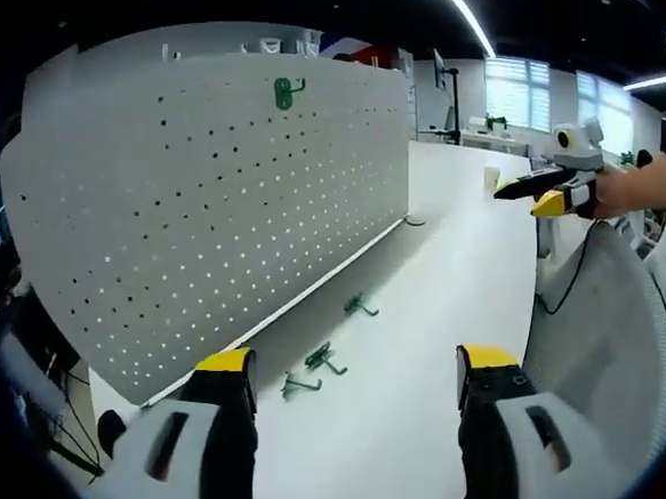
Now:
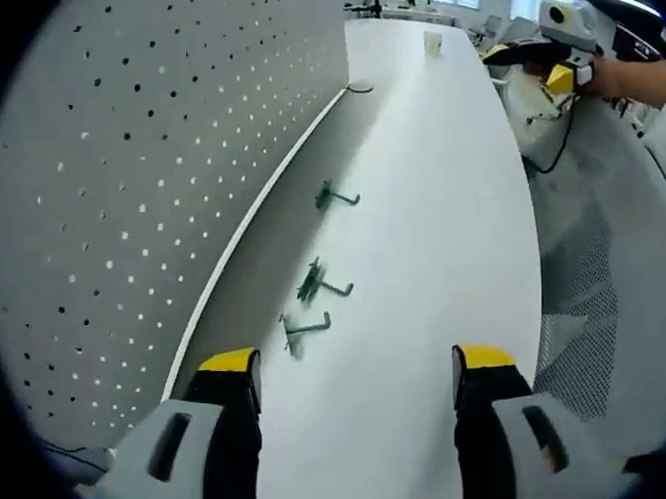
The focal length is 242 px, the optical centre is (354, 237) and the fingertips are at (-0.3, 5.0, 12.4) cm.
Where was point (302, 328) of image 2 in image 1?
[300, 383]
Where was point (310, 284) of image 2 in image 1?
[317, 359]
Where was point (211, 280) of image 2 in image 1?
[238, 341]
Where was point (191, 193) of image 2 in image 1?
[244, 279]
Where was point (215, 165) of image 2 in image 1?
[268, 265]
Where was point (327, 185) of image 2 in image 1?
[358, 296]
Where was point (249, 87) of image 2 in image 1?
[318, 210]
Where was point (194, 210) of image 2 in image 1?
[243, 291]
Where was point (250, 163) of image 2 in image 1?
[295, 272]
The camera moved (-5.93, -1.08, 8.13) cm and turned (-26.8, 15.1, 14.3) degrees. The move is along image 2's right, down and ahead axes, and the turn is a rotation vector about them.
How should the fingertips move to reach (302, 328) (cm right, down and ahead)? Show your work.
Same point in image 1: (300, 383)
Lens distortion: too large to triangulate
Estimated depth ≈ 20.0 cm
Right of the camera ≈ -4.5 cm
Down from the camera ≈ 8.1 cm
Offset = (right, down, depth) − fingertips = (-4.5, 8.1, 20.0) − (-0.3, 5.0, 12.4) = (-4.2, 3.1, 7.6) cm
Between the fingers? no
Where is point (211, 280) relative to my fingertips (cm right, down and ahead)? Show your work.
Same point in image 1: (238, 341)
Lens distortion: too large to triangulate
Estimated depth ≈ 23.0 cm
Right of the camera ≈ -15.6 cm
Down from the camera ≈ 4.7 cm
Offset = (right, down, depth) − fingertips = (-15.6, 4.7, 23.0) − (-0.3, 5.0, 12.4) = (-15.3, -0.3, 10.6) cm
Between the fingers? no
